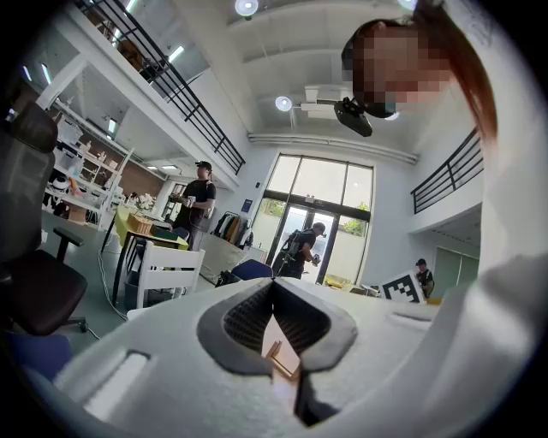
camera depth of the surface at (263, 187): 4.4 m
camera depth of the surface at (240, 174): 4.8 m
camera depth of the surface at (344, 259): 3.3 m
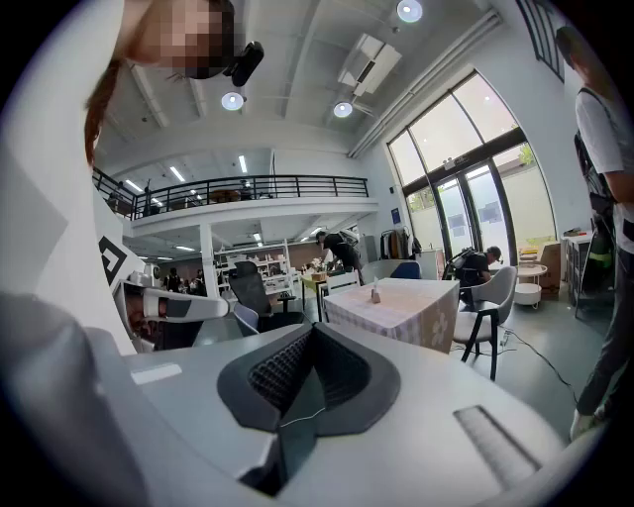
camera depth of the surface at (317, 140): 4.7 m
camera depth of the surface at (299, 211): 4.1 m
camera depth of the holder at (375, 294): 0.8 m
